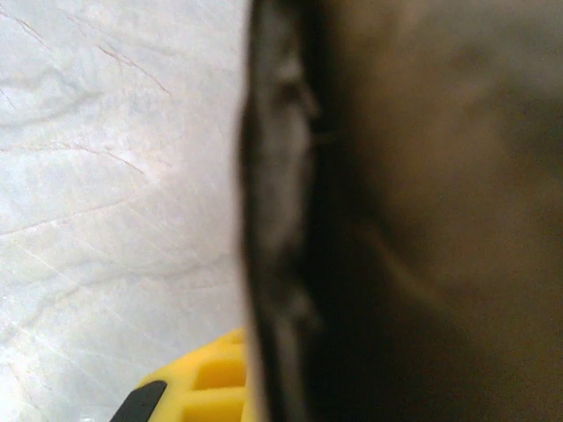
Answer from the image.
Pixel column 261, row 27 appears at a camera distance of 24.1 cm.
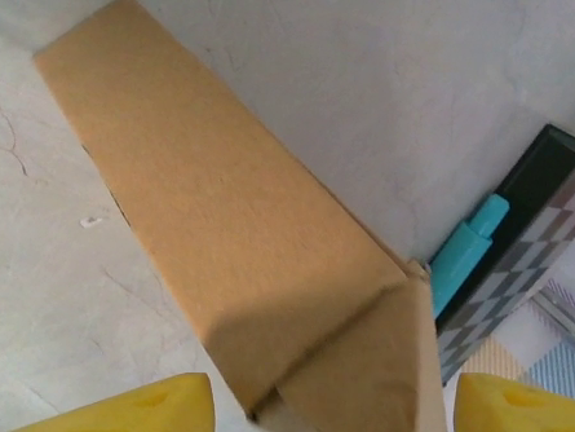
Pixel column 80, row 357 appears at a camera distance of 28.0 cm.
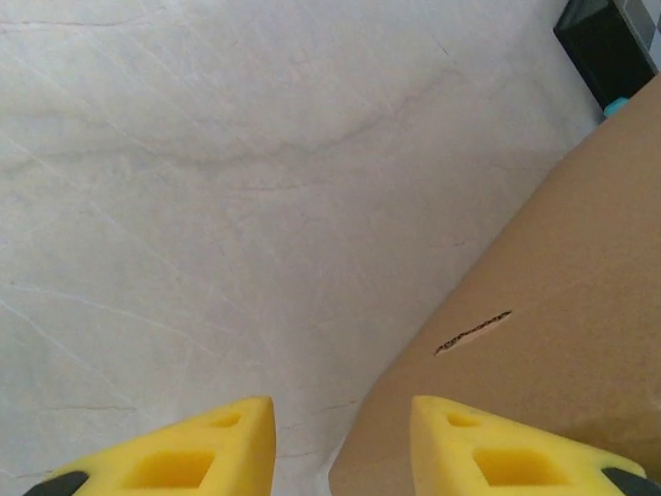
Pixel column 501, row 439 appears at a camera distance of 7.2 cm.
